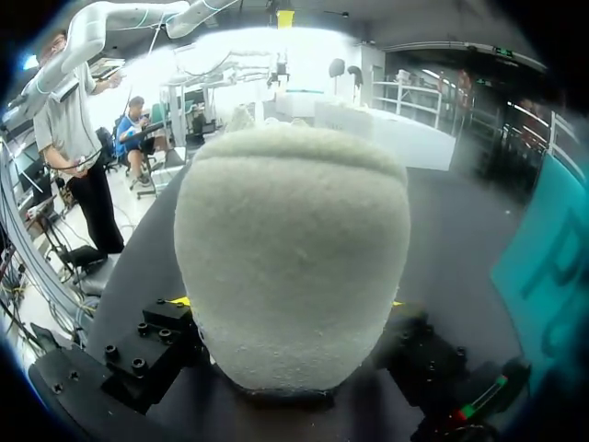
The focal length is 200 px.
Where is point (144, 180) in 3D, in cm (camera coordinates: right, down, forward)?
(-211.8, -61.7, 222.5)

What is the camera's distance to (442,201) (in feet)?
0.830

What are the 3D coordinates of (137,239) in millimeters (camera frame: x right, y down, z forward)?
(-178, 21, 178)

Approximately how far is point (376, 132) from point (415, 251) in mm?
248

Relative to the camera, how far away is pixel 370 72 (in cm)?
333.6

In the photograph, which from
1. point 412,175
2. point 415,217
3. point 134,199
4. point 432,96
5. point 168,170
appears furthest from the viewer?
point 432,96

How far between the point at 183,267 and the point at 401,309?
0.087 m

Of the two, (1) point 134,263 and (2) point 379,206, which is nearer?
(2) point 379,206

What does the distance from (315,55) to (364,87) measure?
4.560 feet

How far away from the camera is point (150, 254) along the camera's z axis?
161mm

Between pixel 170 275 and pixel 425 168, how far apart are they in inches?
20.60

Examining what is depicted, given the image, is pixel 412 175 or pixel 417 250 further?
pixel 412 175

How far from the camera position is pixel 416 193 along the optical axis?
0.869 feet

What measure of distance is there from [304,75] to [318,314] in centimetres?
458.9

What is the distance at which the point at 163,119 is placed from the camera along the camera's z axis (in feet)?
5.135

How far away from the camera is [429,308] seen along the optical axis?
4.52 inches

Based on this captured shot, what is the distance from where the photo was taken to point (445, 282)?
132 mm

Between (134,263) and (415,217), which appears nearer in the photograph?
(134,263)

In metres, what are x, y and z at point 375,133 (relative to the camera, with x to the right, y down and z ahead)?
(0.164, -0.165, 0.312)

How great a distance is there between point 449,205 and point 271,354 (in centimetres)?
34.1

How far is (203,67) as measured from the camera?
3.894 ft

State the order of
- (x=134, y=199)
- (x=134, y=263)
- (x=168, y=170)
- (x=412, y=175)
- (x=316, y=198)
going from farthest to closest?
(x=134, y=199), (x=168, y=170), (x=412, y=175), (x=134, y=263), (x=316, y=198)

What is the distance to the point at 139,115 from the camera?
1.589 meters
